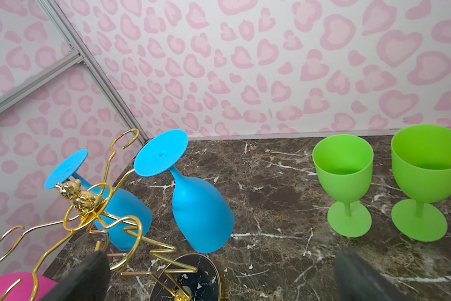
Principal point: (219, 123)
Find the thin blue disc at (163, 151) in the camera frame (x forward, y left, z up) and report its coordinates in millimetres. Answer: [302, 74, -28]
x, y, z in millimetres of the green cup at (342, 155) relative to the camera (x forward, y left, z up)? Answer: [401, -209, -41]
